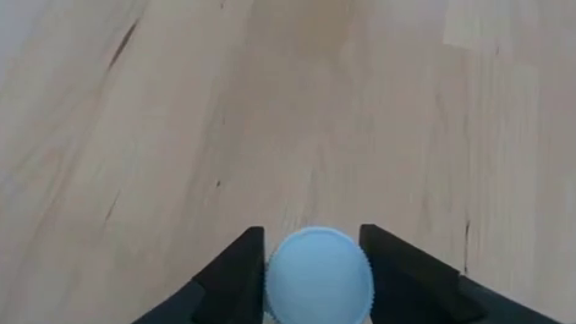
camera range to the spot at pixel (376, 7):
0.198 m
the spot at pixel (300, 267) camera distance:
0.090 m
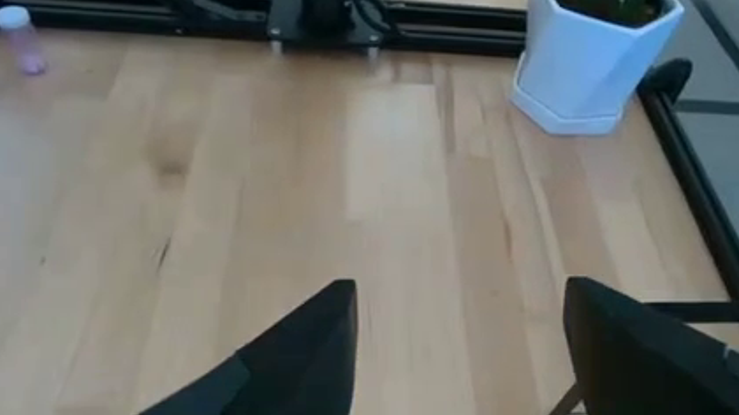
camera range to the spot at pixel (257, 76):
0.617 m
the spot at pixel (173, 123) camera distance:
0.566 m
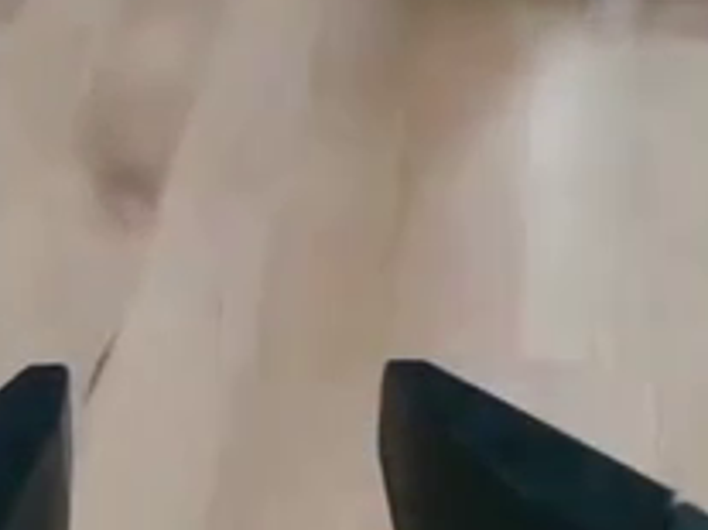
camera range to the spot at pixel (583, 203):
0.462 m
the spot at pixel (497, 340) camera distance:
0.416 m
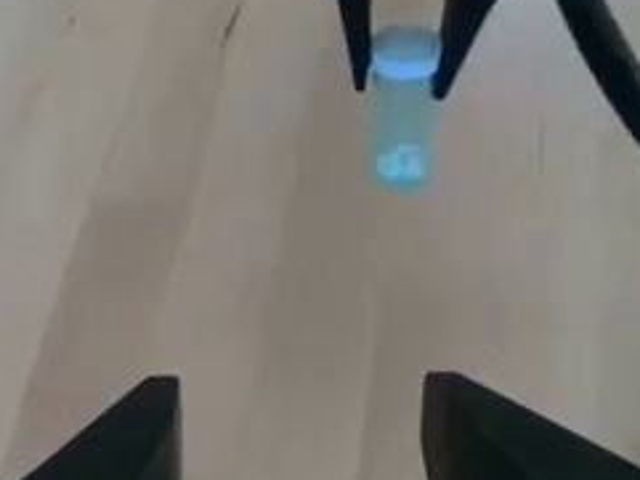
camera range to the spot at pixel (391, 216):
0.408 m
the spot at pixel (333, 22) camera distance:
0.474 m
